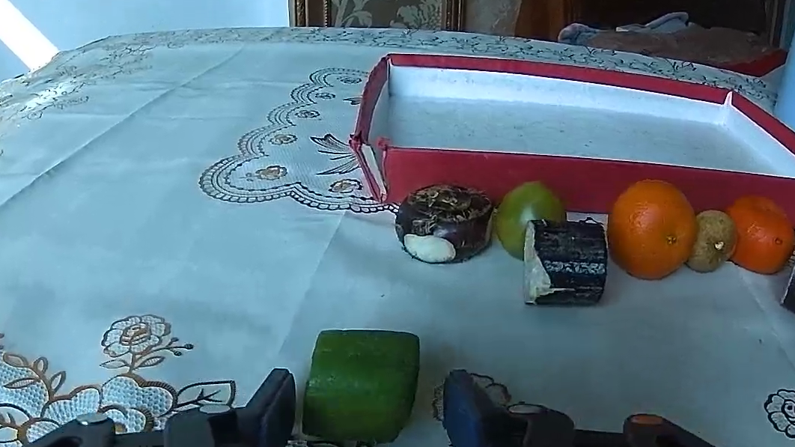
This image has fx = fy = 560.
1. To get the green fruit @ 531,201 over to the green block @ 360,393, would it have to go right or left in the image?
left
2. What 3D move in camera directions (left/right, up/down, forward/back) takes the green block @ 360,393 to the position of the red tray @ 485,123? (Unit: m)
right 0.086 metres, up 0.128 metres, forward 0.243 metres
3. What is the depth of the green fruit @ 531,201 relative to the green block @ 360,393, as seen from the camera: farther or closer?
farther
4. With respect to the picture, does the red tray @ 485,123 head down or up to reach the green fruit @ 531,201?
down
